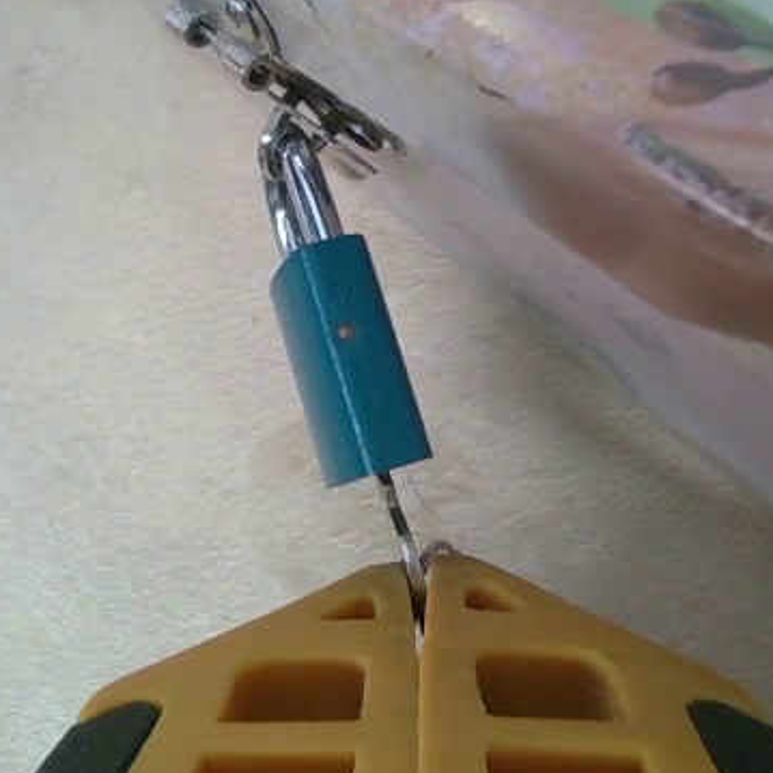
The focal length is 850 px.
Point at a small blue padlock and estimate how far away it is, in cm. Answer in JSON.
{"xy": [360, 401], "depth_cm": 8.3}
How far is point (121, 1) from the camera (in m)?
0.21
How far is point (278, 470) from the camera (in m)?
0.14
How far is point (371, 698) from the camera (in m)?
0.07
